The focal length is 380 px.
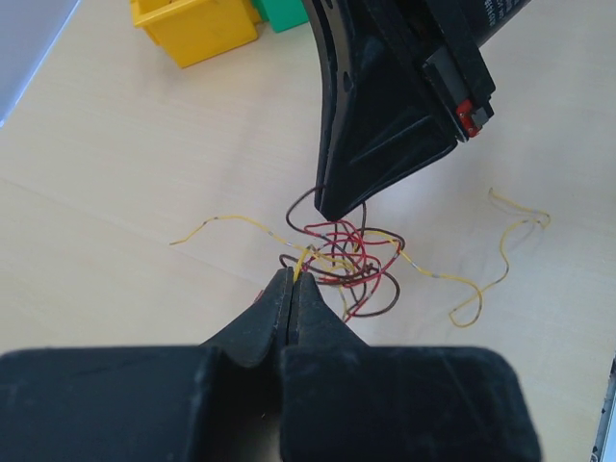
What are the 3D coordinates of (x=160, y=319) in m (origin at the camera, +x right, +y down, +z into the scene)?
(-0.145, 0.079, 0.361)

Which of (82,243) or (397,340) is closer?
(397,340)

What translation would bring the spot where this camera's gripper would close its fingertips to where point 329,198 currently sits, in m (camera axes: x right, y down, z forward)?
(0.016, -0.037, 0.060)

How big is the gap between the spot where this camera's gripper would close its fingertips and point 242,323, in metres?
0.059

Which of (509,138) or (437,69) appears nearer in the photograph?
(437,69)

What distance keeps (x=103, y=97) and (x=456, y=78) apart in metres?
0.449

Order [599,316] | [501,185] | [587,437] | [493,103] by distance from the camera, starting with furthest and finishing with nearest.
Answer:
1. [493,103]
2. [501,185]
3. [599,316]
4. [587,437]

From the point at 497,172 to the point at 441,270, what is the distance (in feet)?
0.342

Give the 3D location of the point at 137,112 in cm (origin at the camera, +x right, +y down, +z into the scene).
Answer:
(-20.6, -14.8, 44.4)

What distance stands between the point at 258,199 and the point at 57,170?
0.261 meters

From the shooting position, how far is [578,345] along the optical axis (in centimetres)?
28.4

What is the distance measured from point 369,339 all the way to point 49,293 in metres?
0.336

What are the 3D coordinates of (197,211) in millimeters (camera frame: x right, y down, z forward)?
(-116, -26, 387)

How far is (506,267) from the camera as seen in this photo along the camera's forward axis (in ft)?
1.021

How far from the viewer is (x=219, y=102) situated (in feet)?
1.389

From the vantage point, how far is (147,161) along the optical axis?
0.419 meters

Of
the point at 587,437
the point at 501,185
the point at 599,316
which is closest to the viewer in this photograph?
the point at 587,437

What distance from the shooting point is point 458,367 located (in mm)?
33

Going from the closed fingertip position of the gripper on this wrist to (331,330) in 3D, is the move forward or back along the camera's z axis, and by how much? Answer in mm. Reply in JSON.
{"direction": "back", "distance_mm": 63}

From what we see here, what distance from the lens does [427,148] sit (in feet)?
0.639

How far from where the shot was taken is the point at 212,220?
380mm

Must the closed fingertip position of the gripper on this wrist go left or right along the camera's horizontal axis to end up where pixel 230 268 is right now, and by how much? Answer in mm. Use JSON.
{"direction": "left", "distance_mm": 71}

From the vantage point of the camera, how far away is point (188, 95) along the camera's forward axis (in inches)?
17.15

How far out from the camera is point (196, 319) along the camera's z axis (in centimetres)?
35.3

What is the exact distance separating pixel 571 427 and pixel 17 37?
28.44 inches

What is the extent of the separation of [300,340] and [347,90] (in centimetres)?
13.1

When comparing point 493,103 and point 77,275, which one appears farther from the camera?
point 77,275
